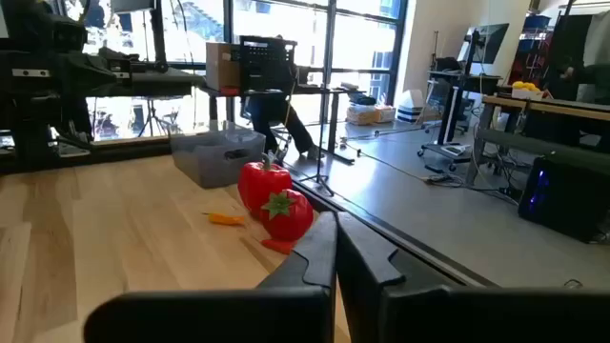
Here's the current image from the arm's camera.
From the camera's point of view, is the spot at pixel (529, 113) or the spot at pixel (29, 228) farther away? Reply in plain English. The spot at pixel (529, 113).
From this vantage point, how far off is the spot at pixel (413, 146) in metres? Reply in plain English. It's roughly 4.17 meters from the lens.
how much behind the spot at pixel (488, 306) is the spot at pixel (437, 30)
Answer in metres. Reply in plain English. It's 5.13 meters farther away.
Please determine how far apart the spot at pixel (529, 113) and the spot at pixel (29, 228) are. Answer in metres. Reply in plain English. Looks like 3.27 meters.
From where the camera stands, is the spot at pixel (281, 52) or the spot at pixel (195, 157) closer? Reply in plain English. The spot at pixel (195, 157) is in front.
